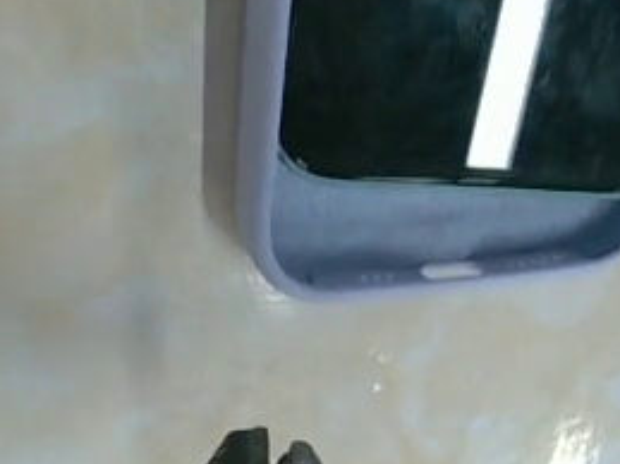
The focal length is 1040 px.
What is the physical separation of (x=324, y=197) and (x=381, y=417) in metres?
0.049

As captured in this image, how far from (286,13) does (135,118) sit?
0.091 feet

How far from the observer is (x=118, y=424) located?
17.3 cm

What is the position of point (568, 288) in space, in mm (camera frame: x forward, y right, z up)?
(197, 48, -11)

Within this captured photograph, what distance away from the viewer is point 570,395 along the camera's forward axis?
0.210 metres

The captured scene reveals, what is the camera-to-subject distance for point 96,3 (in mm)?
145

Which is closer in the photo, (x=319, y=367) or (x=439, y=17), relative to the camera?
(x=439, y=17)

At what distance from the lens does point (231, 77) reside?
156mm

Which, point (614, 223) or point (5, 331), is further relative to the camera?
point (614, 223)

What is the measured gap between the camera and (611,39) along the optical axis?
0.518ft

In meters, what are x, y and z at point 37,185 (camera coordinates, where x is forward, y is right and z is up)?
(0.151, -0.040, 0.007)

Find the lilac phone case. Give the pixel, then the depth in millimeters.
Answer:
(247, 46), 153 millimeters

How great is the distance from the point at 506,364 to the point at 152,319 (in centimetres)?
7.2

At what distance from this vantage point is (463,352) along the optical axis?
19.4 cm

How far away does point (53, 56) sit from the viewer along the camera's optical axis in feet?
0.476

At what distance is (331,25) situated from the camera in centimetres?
14.4
